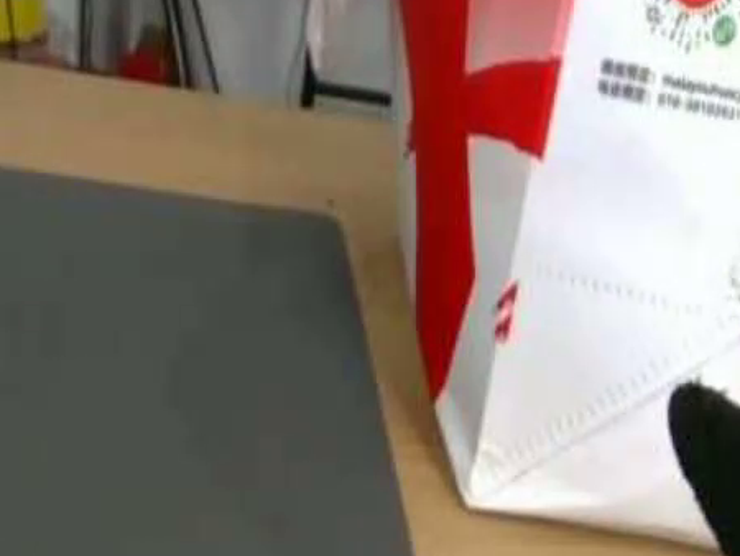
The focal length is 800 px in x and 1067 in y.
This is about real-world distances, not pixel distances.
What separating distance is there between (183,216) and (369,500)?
0.258 m

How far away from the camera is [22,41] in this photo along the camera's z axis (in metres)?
0.998

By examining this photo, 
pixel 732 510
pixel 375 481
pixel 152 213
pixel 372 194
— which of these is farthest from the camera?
pixel 372 194

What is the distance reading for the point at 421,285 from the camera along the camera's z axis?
0.427m

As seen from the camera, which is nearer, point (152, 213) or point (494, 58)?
point (494, 58)

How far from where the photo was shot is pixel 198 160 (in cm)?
67.4

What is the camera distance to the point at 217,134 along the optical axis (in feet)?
2.401

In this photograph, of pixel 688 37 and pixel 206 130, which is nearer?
pixel 688 37

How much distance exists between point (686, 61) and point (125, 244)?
0.349 metres

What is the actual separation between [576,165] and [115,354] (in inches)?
9.95

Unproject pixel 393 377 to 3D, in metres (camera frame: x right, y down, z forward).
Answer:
(0.014, 0.046, 0.488)

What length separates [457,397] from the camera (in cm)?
40.5

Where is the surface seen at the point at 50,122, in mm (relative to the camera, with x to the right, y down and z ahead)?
(-275, -101, 674)

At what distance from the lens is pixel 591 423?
38.8 cm

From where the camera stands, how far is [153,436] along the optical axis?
0.396 m

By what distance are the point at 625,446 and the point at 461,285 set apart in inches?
3.75

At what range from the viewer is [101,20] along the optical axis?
7.216ft

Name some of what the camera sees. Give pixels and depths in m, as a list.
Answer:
- bag [719,135]: 0.359 m
